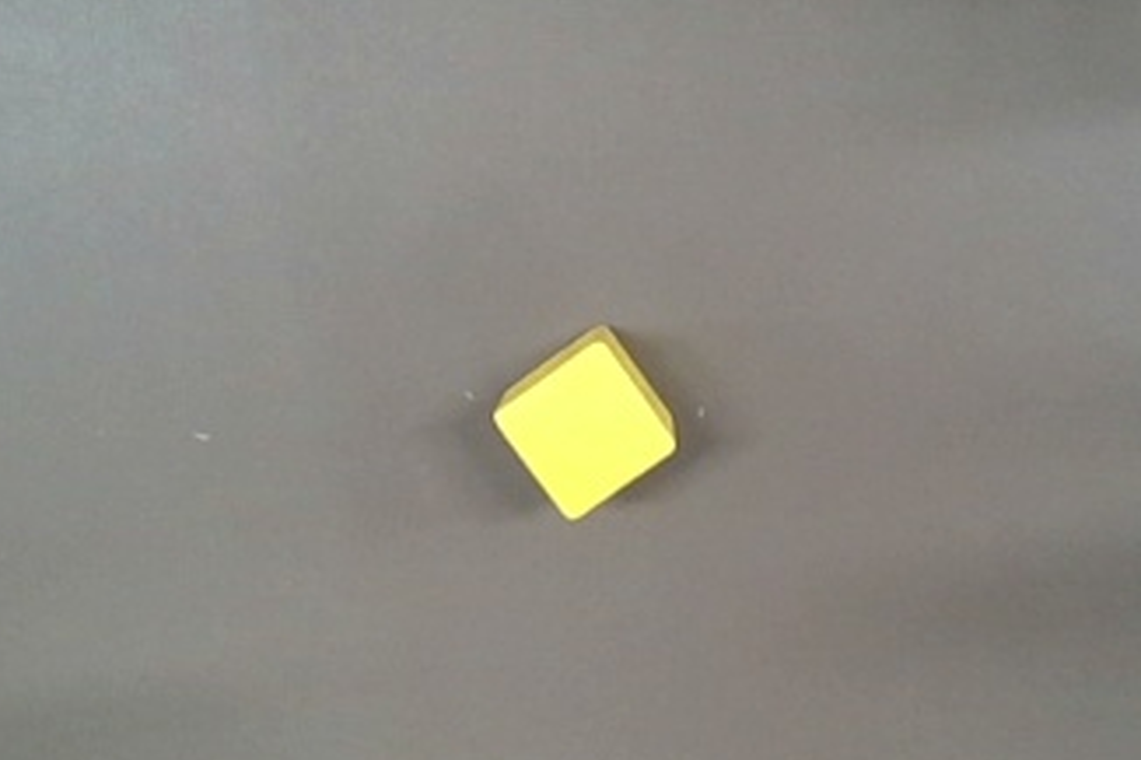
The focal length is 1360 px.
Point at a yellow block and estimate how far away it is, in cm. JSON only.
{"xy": [582, 418], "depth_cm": 48.5}
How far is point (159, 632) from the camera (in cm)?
56.0
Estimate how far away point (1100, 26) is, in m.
0.51
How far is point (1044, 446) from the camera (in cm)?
54.0
